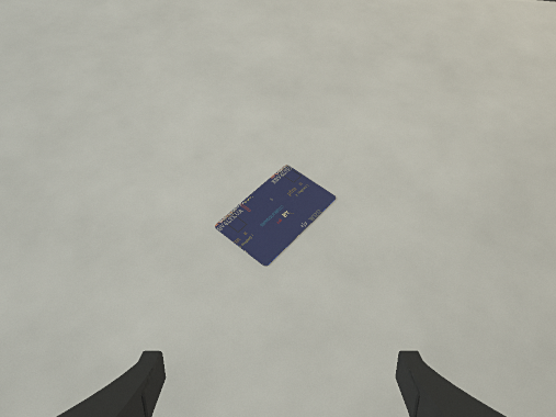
Input: From the wrist camera, does point column 332, row 243 show up left or right of the gripper?
Output: Right.
Input: Give the distance from the end effector fingertips to the card.
Output: 7.3 in.
Input: In the approach direction, what's the distance between the fingertips and point column 332, row 243?
Output: 6.5 in.
